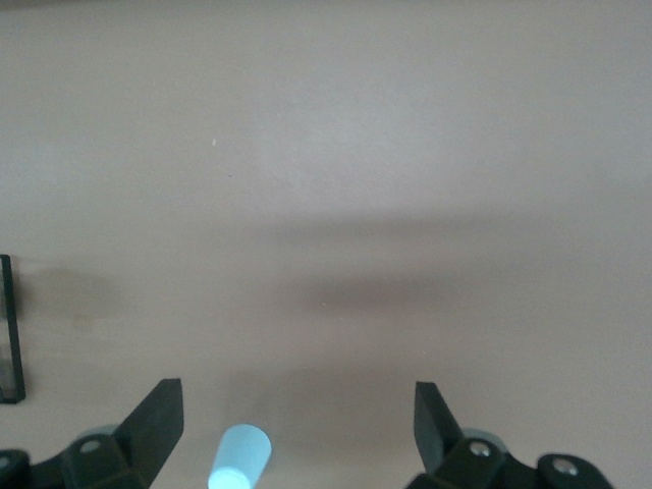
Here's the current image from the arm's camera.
To be in line with the mint cup at (246, 445), the fingertips should slide 10cm to the left.
To aim directly at the mint cup at (246, 445), the end effector must shift, in its own camera frame, down.
Depth-wise, along the approach, the mint cup at (246, 445) lies in front of the fingers by 35cm.
